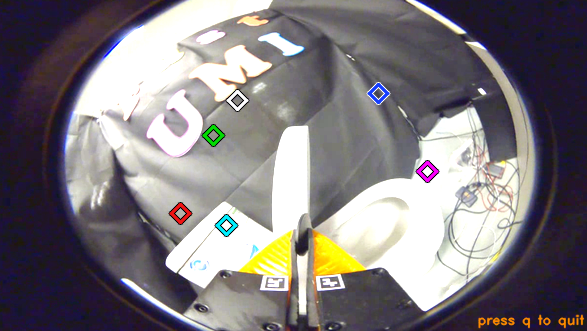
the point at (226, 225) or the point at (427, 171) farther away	The point at (427, 171)
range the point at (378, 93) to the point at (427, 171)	55.2 centimetres
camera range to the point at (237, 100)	61.4 centimetres
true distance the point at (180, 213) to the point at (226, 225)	41.1 centimetres
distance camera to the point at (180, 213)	56.3 centimetres
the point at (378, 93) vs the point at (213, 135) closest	The point at (213, 135)
